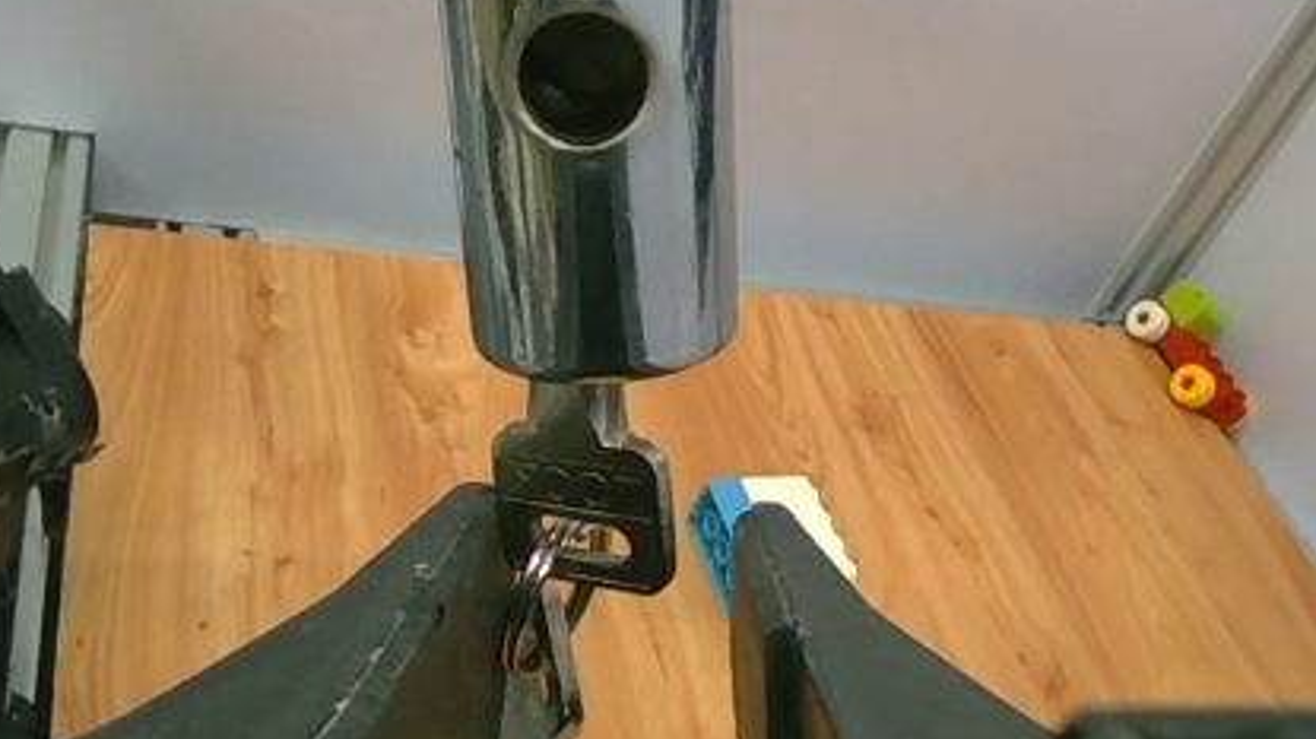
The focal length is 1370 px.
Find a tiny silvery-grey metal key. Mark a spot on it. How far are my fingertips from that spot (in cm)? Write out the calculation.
Where the fingertips would meet: at (616, 522), depth ~ 14.9 cm
Tiny silvery-grey metal key: at (578, 474), depth ~ 13.1 cm
Forward = object depth - fingertip depth = 13.1 - 14.9 = -1.8 cm
Right of the fingertips ~ -0.3 cm
Down from the fingertips ~ -0.7 cm
Total distance = sqrt(forward**2 + right**2 + down**2) = sqrt((-1.8)**2 + (-0.3)**2 + (-0.7)**2) = 2.0 cm
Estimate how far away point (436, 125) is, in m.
0.782
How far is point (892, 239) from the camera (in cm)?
92.8
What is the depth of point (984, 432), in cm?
82.0
